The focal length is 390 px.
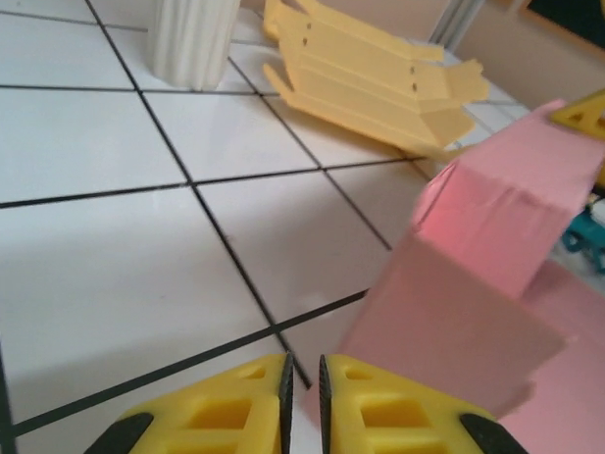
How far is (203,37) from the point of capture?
0.27 metres

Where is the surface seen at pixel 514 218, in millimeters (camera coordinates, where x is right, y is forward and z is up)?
(64, 116, 3)

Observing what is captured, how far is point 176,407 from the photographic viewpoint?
2.59 inches

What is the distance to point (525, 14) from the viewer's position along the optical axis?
0.65 meters

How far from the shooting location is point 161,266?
7.01 inches

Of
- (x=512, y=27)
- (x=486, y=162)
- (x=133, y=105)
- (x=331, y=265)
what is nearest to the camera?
(x=486, y=162)

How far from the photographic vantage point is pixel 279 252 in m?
0.21

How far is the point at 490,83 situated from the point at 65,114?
651 millimetres

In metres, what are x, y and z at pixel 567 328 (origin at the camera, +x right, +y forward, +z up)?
(0.173, 0.250, -0.067)

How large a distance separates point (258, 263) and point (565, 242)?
27.1 centimetres

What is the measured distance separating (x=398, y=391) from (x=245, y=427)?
29 mm

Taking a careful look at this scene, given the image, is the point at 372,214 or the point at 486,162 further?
the point at 372,214

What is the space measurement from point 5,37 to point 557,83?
0.72 metres

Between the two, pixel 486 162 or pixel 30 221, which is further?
pixel 30 221

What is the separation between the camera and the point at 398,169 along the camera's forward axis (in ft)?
1.06

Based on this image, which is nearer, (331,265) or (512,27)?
(331,265)

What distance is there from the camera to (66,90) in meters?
0.24

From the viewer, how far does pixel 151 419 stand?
6.2 centimetres

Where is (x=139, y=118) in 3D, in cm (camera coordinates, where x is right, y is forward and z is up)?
(-10.5, 25.0, 7.0)

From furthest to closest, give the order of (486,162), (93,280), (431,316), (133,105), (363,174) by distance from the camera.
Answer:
(363,174)
(133,105)
(93,280)
(486,162)
(431,316)

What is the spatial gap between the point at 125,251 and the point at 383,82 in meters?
0.37

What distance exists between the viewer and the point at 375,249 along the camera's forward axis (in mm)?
240

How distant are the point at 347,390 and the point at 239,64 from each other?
1.134 ft
